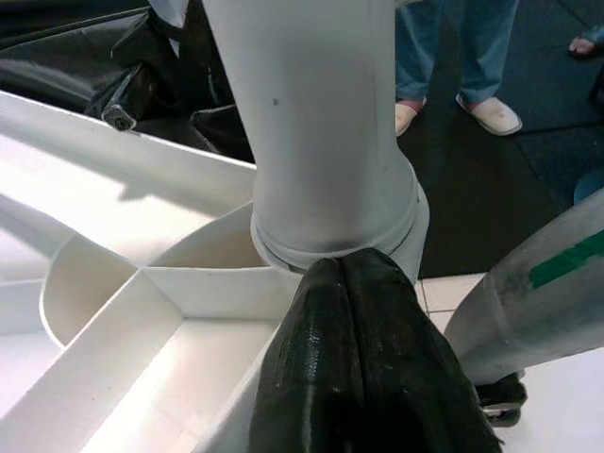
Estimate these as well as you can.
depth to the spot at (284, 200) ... 9 centimeters
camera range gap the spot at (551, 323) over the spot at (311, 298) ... 21 centimeters
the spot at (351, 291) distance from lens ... 7 centimeters
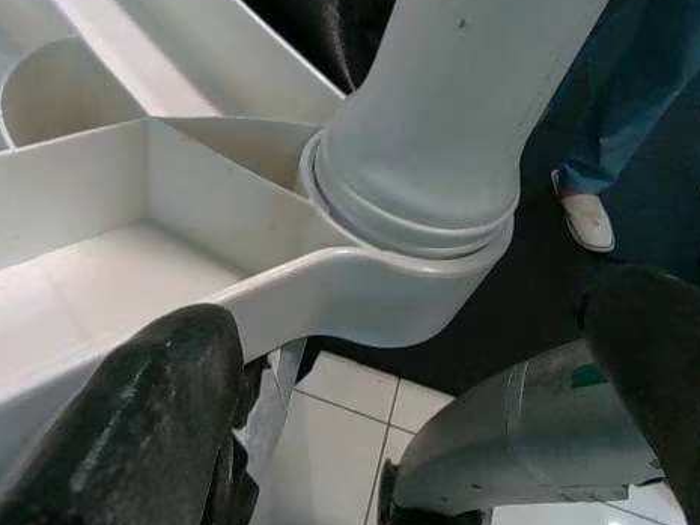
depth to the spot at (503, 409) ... 42 centimeters
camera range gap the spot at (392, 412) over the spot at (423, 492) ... 41 centimeters
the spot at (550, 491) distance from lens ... 41 centimeters
